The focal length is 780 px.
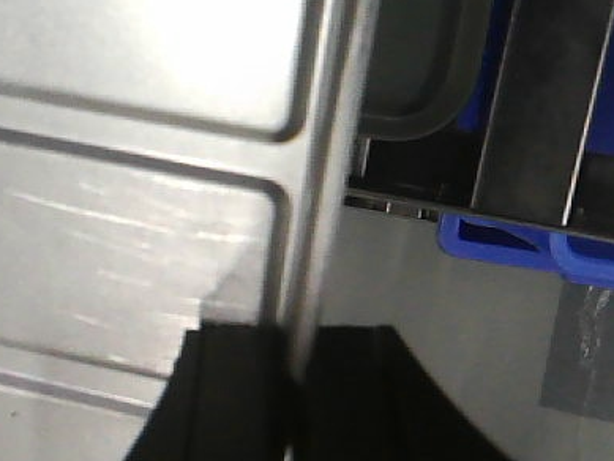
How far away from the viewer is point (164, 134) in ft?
0.407

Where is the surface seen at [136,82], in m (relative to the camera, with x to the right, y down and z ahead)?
(-0.027, -0.024, 0.123)

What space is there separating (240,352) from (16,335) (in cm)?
5.3

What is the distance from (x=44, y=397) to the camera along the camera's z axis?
0.464ft

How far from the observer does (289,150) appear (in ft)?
0.397

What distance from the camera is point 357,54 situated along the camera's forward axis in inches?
4.65

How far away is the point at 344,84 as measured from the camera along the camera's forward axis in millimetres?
119

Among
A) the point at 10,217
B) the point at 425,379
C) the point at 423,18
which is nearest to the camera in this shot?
the point at 425,379

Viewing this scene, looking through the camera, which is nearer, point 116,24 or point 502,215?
point 116,24

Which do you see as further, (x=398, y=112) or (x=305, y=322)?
(x=398, y=112)

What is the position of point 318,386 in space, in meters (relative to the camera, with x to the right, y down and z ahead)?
(0.001, 0.019, 0.098)

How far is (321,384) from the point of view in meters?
0.099

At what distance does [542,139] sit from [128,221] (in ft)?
0.729

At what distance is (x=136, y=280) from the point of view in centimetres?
13.2

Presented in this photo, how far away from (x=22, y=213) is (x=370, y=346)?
0.065m

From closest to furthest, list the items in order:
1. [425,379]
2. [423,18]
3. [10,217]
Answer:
[425,379] → [10,217] → [423,18]

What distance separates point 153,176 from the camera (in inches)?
4.99

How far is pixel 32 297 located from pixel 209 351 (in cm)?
4.6

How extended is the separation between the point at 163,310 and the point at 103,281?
0.038 ft

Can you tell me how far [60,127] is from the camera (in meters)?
0.127

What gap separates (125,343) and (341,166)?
4.9cm

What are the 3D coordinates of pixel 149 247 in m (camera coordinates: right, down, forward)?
(-0.026, 0.003, 0.129)

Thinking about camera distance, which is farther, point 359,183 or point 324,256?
point 359,183
